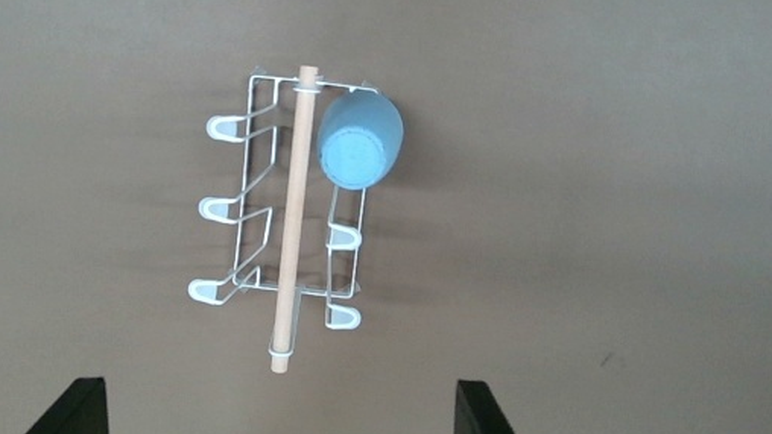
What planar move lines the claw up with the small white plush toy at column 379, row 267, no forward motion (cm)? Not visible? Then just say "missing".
missing
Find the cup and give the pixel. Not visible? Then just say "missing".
column 362, row 140
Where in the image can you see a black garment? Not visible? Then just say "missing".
missing
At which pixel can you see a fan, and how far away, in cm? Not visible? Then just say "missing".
missing
